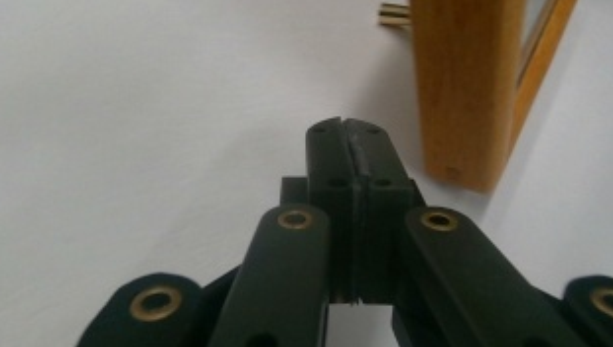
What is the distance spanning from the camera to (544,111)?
0.510ft

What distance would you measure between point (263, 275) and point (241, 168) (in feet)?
0.234

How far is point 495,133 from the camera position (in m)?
0.105

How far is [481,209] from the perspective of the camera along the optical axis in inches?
5.30

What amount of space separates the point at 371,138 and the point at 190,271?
0.060 meters

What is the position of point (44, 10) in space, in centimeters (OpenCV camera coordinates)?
(-9.1, -5.6, 14.8)

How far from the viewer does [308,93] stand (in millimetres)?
147

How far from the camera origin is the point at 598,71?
0.168 meters

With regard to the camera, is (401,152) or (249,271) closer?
(249,271)

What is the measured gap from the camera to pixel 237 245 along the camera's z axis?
12.1 cm

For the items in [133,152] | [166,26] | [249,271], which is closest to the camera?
[249,271]

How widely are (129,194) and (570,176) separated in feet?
0.469

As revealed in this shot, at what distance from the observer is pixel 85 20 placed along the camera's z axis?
0.485ft

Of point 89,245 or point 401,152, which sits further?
point 401,152

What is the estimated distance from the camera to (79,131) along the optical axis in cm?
13.0

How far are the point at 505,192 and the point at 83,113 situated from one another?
13.7 cm

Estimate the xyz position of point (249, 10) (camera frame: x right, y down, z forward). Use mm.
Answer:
(-21, -61, 159)

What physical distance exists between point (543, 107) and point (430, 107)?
0.286 ft

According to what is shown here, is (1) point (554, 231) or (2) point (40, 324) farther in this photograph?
(1) point (554, 231)

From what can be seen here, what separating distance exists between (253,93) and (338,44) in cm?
3.9

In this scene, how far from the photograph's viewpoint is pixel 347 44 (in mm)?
158

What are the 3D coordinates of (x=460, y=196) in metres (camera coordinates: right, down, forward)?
(0.049, 0.007, 0.135)

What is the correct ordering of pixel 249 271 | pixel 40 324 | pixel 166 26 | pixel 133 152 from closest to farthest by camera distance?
1. pixel 249 271
2. pixel 40 324
3. pixel 133 152
4. pixel 166 26
